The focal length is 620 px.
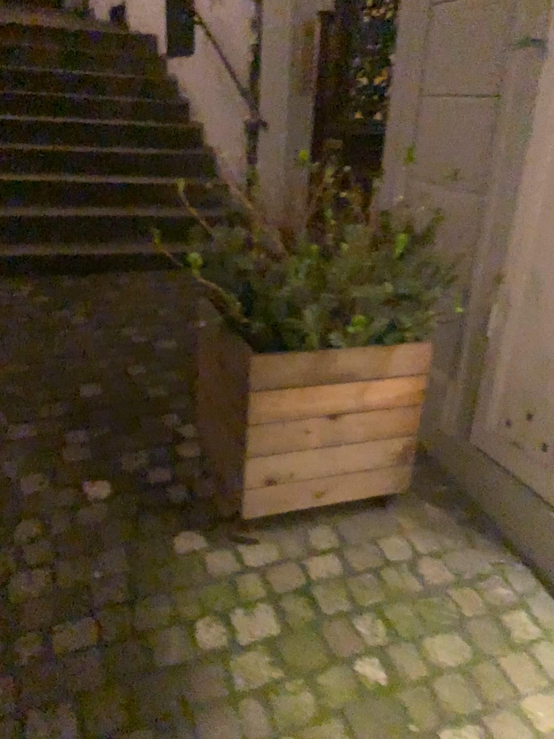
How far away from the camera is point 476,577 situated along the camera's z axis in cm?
164

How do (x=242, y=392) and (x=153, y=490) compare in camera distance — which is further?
(x=153, y=490)

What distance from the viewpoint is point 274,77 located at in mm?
3242

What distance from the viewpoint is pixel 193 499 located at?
6.12ft

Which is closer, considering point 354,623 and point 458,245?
point 354,623

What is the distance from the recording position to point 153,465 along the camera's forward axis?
200cm

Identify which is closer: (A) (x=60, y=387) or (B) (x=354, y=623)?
(B) (x=354, y=623)

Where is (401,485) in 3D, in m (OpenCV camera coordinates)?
(0.37, 0.37, 1.85)

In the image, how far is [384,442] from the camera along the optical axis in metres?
1.74

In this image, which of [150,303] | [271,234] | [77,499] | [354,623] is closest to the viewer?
[354,623]

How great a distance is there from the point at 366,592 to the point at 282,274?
846mm

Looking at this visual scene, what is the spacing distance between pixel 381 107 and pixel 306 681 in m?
2.22

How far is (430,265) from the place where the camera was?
5.71 ft

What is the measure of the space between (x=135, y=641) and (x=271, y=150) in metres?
2.56

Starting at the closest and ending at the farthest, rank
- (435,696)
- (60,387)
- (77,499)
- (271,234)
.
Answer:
(435,696) → (271,234) → (77,499) → (60,387)

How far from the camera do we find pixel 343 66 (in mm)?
2895

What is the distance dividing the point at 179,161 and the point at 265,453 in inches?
135

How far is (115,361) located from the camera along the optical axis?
8.65 feet

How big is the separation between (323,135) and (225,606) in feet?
7.57

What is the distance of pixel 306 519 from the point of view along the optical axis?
180cm

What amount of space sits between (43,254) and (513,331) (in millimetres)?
2877

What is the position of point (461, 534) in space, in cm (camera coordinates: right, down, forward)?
(53, 50, 178)

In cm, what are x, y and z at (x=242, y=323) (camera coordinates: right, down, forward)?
(-9, -11, 173)
